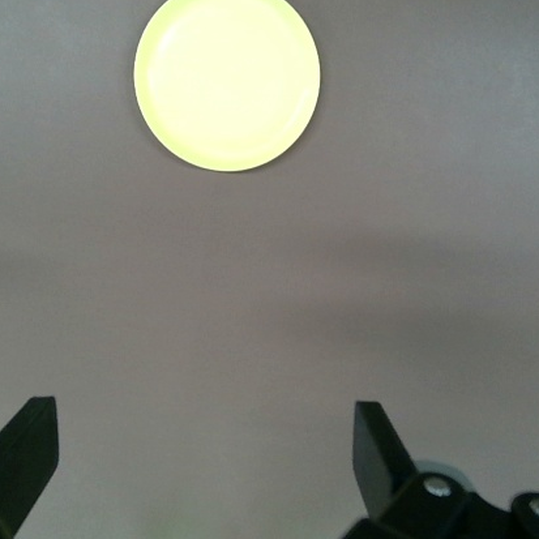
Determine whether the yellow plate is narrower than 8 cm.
No.
